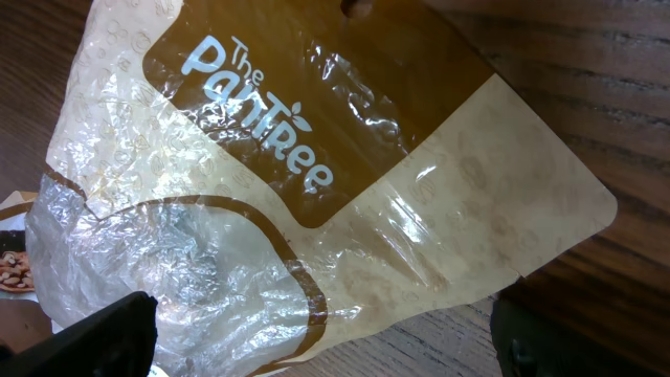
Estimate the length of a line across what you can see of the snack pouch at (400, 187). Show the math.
True size ≈ 16.6 cm
Edges: (41, 187), (604, 187)
Apparent size = 604 - 41 = 563 px
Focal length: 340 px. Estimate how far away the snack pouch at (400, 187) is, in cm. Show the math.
Distance from the camera = focal length × true size / apparent size = 340 × 16.6 / 563 = 10.0 cm
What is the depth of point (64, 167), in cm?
10.8
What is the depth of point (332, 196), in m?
0.098
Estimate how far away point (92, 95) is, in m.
0.100
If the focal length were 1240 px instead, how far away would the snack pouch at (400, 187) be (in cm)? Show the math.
Distance from the camera = focal length × true size / apparent size = 1240 × 16.6 / 563 = 36.6 cm
